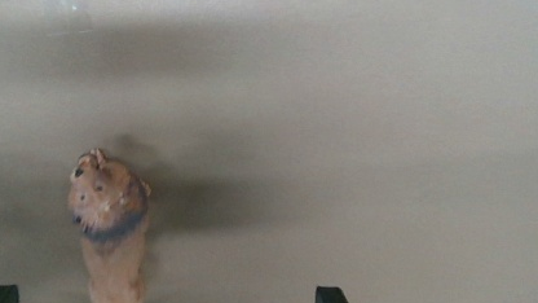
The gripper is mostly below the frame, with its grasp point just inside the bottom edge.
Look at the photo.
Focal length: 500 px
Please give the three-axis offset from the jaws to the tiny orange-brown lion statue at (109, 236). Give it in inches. left: 1.1, up: 0.2, forward: 1.9
